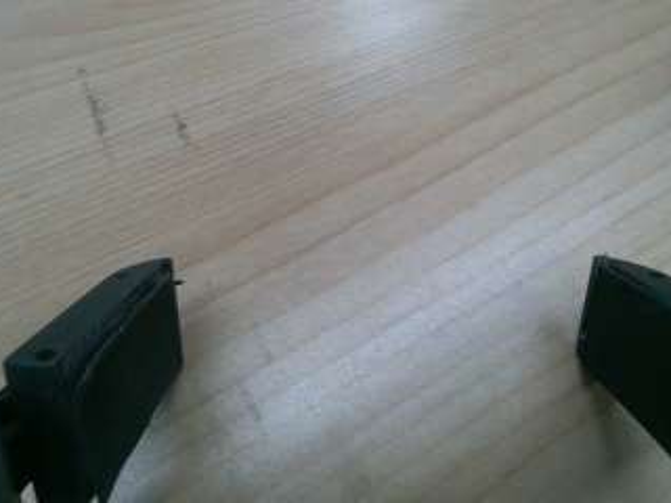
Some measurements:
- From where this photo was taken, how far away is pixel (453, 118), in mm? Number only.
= 129
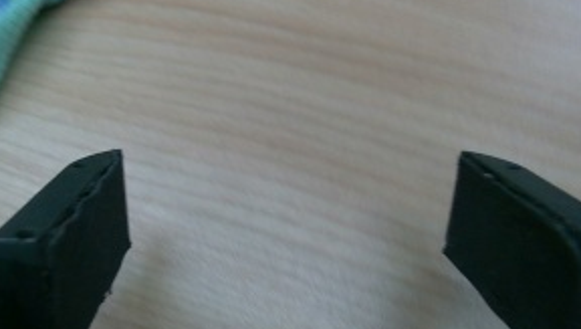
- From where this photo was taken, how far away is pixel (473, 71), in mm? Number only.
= 143
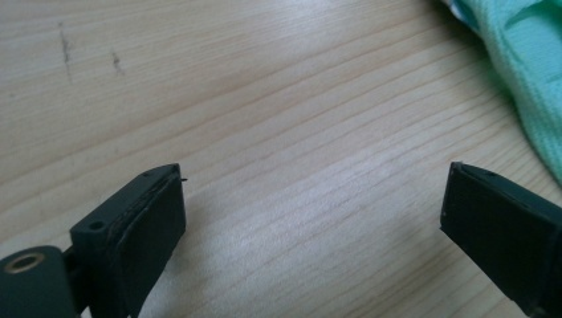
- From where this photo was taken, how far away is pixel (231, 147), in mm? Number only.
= 118
